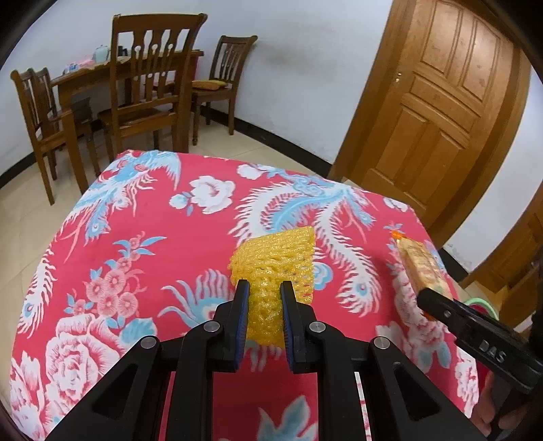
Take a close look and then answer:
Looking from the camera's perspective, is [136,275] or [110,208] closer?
[136,275]

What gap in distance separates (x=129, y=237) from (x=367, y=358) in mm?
218

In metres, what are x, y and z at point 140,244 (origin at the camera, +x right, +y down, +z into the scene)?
(-0.124, 0.012, 0.180)

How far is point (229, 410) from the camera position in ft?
0.345

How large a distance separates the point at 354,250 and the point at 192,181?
0.225m

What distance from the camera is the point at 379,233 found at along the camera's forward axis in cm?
27.5

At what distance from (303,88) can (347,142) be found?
1.633 feet

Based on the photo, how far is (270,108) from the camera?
144.9 centimetres

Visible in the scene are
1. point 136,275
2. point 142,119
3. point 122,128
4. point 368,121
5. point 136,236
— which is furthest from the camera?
point 368,121

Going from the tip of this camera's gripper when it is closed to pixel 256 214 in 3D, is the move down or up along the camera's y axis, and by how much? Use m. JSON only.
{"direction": "up", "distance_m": 0.055}

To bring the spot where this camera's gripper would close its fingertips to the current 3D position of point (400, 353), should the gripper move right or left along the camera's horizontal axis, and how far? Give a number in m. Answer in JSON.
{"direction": "right", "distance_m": 0.048}

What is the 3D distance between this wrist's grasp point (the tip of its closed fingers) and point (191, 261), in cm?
8.7

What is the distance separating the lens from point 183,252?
7.37 inches

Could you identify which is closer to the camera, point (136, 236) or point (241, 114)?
point (136, 236)

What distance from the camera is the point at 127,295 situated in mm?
143

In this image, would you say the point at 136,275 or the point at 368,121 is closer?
the point at 136,275

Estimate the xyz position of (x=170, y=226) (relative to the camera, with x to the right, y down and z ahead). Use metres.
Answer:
(-0.101, -0.006, 0.204)

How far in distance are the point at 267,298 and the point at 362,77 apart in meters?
1.401

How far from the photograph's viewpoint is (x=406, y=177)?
4.052 ft

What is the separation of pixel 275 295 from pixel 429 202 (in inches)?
63.50

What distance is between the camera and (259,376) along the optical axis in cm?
12.8

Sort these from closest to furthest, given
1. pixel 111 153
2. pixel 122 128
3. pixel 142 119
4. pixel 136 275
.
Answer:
pixel 136 275, pixel 122 128, pixel 142 119, pixel 111 153

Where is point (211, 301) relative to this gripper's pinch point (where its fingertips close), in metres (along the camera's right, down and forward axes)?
(-0.046, 0.022, 0.032)

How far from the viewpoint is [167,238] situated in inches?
7.61

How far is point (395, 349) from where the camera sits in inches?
2.24

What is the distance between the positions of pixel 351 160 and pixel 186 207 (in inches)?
54.90

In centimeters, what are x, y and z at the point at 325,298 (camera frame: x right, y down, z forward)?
(5.5, 6.3, 18.7)
